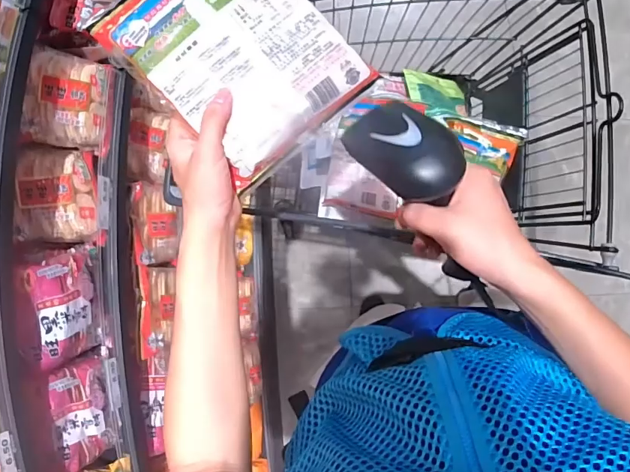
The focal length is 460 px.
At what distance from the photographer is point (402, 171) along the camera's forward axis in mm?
343

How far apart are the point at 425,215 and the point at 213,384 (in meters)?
0.227

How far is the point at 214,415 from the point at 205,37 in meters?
0.327

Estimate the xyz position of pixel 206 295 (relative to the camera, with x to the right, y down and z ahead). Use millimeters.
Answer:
(-95, 51, 389)

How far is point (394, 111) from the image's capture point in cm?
36.2

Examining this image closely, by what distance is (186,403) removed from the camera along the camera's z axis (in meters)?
0.366

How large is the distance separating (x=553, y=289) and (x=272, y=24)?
32.0 cm

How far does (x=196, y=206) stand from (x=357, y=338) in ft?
0.689

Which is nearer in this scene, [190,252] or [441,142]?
[441,142]

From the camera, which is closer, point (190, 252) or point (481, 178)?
point (481, 178)

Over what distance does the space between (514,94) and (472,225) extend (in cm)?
57.4

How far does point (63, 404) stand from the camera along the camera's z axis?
1.930ft

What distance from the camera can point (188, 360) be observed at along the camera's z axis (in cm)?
37.5

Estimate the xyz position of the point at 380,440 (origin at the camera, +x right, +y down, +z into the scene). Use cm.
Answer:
(4.5, 14.5, 30.0)

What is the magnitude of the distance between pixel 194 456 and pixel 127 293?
511 mm

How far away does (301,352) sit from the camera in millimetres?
1446

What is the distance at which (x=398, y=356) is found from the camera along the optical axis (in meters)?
0.421

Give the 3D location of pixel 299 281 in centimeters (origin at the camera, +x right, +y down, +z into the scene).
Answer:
(-4.9, 14.3, 143.2)

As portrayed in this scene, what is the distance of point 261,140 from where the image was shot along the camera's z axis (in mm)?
407

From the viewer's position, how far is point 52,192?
658 mm
